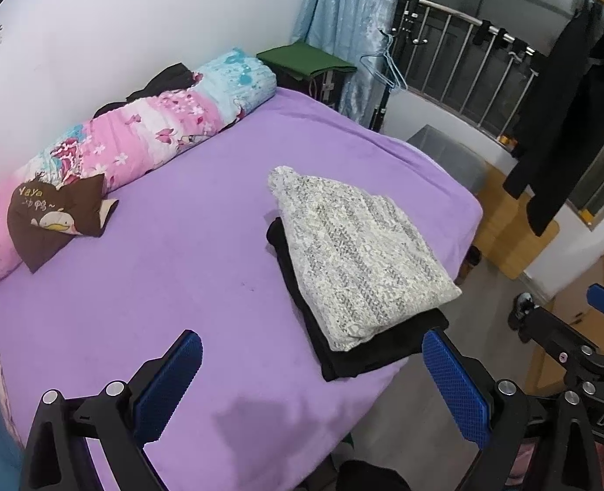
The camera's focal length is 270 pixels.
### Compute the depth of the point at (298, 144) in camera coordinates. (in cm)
97.0 cm

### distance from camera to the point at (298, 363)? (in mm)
538 mm

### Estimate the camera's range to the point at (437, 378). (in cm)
9.1 cm

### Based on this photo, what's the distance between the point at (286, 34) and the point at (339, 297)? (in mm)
1680 mm

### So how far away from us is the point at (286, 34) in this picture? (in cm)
130.2 cm

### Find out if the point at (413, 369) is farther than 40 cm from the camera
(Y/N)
Y

